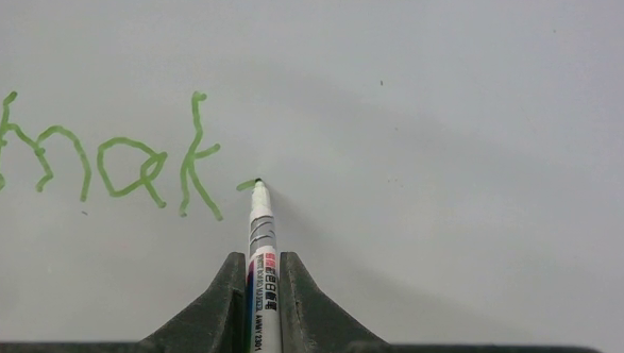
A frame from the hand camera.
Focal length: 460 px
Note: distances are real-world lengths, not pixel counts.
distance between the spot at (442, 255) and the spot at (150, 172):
5.9 in
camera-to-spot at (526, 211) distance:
9.1 in
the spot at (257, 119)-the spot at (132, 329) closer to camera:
The spot at (257, 119)
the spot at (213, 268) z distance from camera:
9.1 in
